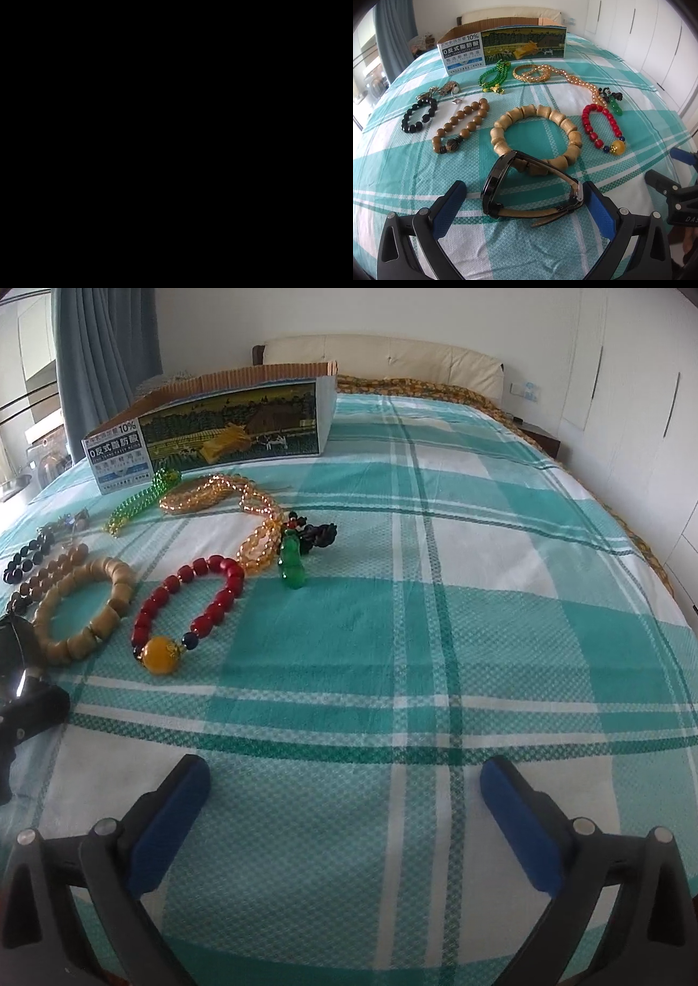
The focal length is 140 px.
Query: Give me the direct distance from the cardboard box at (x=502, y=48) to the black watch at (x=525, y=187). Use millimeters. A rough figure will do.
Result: The black watch at (x=525, y=187) lies at a distance from the cardboard box at (x=502, y=48) of about 260 millimeters.
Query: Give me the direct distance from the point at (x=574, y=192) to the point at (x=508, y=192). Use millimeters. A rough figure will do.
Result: The point at (x=508, y=192) lies at a distance from the point at (x=574, y=192) of about 54 millimeters.
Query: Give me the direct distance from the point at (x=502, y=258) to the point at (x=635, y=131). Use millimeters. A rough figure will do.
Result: The point at (x=635, y=131) lies at a distance from the point at (x=502, y=258) of about 220 millimeters.
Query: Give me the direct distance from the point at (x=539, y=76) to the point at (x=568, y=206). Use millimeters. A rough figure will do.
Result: The point at (x=568, y=206) lies at a distance from the point at (x=539, y=76) of about 208 millimeters.
